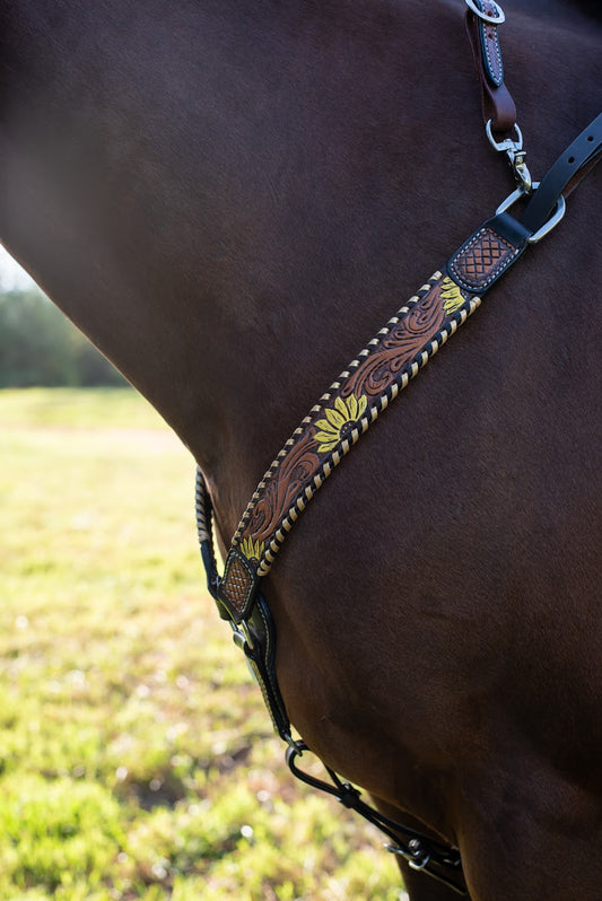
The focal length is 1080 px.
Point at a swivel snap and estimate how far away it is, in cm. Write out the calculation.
Position in the image: (513, 156)
Endpoints: (490, 120), (531, 191)
Apparent size = √((531 - 490)² + (191 - 120)²) = 82 px
Real size ≈ 7.7 cm
Depth = focal length · real size / apparent size = 1080 · 7.7 / 82 = 101.4 cm
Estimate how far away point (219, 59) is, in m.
1.080
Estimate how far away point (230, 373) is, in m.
1.079
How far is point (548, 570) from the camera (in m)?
0.977
